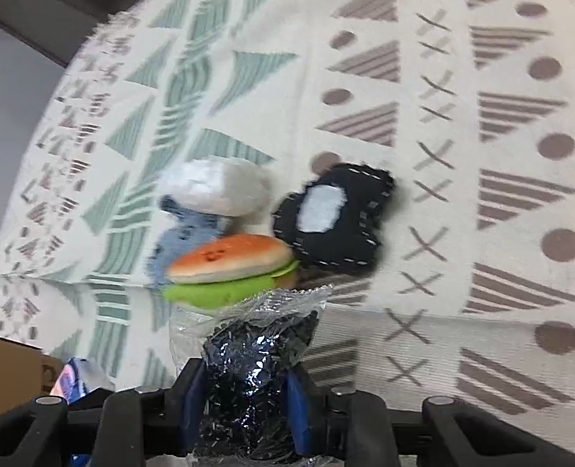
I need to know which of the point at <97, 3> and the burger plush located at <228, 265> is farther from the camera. the point at <97, 3>
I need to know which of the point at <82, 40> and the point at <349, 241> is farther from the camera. the point at <82, 40>
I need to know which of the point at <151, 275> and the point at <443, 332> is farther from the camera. the point at <151, 275>
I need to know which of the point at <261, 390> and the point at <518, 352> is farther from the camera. the point at <518, 352>
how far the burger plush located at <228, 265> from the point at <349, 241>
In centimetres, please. 5.4 cm
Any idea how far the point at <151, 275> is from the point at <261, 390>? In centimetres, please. 15.7 cm
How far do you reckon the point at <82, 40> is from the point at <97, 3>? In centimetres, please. 84.9 cm
